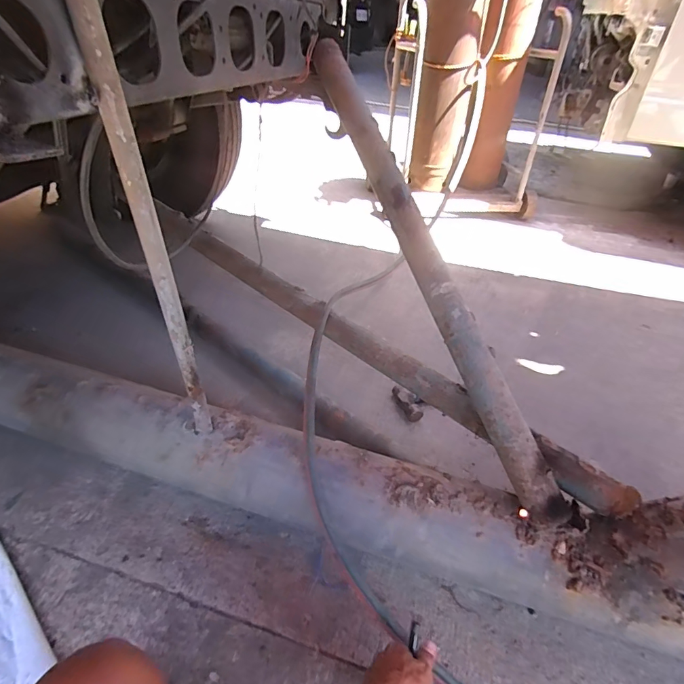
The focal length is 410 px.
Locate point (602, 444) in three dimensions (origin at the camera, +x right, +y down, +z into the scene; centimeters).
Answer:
(60.7, 23.9, 94.5)

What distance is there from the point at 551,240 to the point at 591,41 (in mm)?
1122

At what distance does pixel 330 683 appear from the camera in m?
0.601

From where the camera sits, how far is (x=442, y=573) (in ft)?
2.066

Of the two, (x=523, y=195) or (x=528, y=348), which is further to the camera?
(x=523, y=195)

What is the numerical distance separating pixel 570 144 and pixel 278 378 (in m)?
2.035

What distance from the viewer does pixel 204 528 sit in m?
0.768

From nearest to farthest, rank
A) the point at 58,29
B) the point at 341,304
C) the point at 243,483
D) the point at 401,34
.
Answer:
the point at 58,29, the point at 243,483, the point at 341,304, the point at 401,34

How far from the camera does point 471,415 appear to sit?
2.303 ft

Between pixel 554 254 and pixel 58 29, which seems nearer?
pixel 58 29

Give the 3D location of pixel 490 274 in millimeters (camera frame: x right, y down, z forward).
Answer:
(569, -258, 1553)

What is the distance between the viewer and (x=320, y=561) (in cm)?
72.7

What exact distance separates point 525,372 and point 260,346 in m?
0.759

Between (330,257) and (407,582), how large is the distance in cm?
119.1

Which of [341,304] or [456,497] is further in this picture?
[341,304]

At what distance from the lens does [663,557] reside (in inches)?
20.96

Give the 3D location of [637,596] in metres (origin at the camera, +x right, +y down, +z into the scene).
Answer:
(0.399, 0.343, 0.548)

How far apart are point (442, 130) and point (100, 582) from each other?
194.5 cm

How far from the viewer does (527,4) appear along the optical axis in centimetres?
160.2

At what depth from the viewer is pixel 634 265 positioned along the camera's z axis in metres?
1.641

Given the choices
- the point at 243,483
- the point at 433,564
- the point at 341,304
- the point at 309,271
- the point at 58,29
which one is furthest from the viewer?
the point at 309,271

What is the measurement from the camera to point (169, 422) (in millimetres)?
758

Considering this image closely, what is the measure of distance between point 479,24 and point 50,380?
6.272ft
